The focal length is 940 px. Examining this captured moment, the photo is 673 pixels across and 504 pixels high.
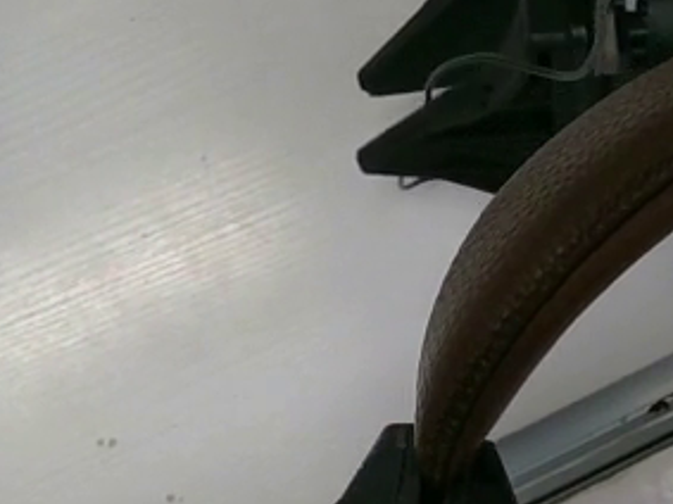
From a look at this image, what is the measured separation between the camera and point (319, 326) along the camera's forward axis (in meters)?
0.47

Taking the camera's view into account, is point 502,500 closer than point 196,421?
Yes

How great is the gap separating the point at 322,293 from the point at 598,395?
15.0 cm

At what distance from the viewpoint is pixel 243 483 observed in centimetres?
46.4

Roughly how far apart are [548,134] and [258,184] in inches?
7.23

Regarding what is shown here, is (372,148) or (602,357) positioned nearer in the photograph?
(372,148)

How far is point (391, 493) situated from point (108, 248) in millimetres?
373

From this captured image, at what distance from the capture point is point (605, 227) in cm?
10.7

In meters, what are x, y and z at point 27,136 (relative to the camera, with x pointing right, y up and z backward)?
(-0.141, 0.052, -0.465)

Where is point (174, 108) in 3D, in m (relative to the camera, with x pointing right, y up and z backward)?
(-0.074, 0.067, -0.465)

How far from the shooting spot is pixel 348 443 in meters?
0.47

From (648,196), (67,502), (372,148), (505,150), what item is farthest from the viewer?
(67,502)

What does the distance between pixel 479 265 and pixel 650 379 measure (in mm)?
383

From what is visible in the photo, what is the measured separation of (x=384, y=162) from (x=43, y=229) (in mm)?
191

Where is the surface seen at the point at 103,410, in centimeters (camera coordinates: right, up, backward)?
(-11.0, -7.6, -46.3)

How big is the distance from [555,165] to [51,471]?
0.40 meters

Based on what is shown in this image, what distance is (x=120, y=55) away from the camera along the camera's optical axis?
1.527 feet

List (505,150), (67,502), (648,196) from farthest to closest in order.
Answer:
(67,502) → (505,150) → (648,196)

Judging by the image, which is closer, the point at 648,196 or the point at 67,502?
the point at 648,196

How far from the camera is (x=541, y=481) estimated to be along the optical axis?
0.47 metres

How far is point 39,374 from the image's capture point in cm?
46.3

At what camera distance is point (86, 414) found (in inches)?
18.24

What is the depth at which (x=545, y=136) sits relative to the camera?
0.32 m
